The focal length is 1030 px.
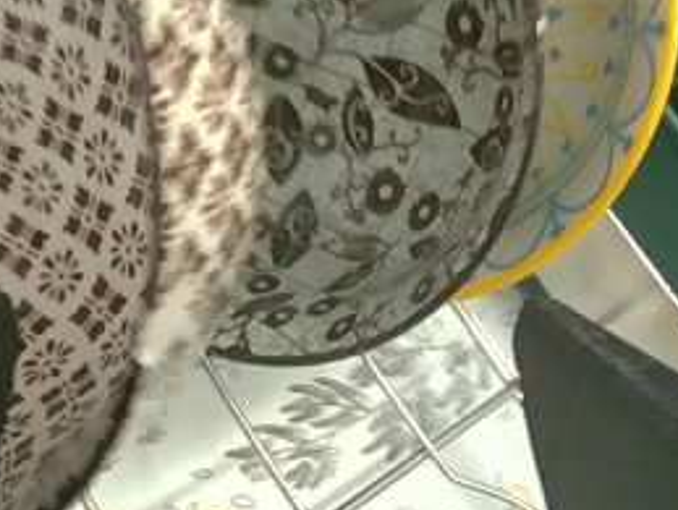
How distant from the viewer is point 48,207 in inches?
7.48

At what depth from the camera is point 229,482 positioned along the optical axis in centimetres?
25.5

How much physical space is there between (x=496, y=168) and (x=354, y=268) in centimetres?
3.9

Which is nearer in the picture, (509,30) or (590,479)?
(590,479)

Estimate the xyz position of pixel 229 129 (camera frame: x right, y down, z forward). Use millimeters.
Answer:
(-14, -16, 127)

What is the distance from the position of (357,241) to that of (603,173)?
0.181 ft

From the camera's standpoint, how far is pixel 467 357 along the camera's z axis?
323mm

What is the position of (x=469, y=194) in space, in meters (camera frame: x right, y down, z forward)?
(0.027, -0.013, 0.212)

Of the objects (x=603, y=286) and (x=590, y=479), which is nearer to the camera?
(x=590, y=479)

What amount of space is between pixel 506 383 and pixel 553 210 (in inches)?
4.78

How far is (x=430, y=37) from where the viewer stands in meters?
0.23

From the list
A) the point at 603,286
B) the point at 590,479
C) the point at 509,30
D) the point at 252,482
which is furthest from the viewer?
the point at 603,286

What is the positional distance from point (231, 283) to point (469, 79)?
10.5cm

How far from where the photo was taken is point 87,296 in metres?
0.18

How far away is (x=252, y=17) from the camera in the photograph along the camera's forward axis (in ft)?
0.80

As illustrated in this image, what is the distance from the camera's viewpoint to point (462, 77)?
0.22 metres

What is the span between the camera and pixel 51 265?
0.19m

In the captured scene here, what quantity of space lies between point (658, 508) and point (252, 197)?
0.06 meters

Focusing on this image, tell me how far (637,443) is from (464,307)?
0.23 meters

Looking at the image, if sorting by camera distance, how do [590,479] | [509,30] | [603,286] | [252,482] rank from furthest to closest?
[603,286], [252,482], [509,30], [590,479]

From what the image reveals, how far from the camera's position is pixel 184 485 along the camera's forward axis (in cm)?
24.8

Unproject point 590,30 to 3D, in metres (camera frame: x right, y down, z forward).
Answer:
(0.052, -0.047, 0.214)
